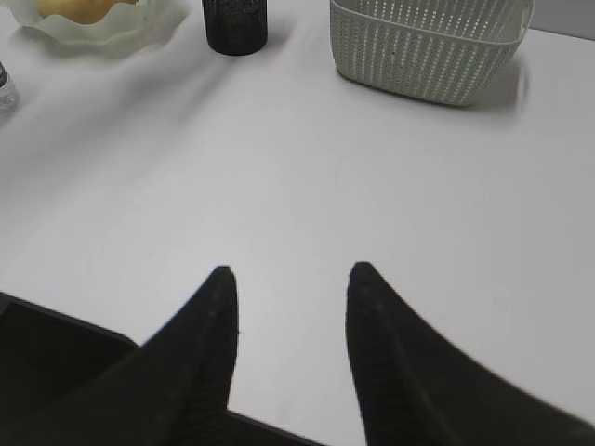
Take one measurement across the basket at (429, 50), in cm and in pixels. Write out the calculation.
Actual size ~ 18.2 cm
Edge pixels: (333, 52), (514, 52)
Apparent size = 514 - 333 = 181 px
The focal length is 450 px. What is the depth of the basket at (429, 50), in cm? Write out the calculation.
Depth = focal length * actual size / apparent size = 450 * 18.2 / 181 = 45.2 cm
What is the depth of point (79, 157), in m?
0.440
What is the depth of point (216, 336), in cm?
9.1
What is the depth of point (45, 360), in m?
0.324
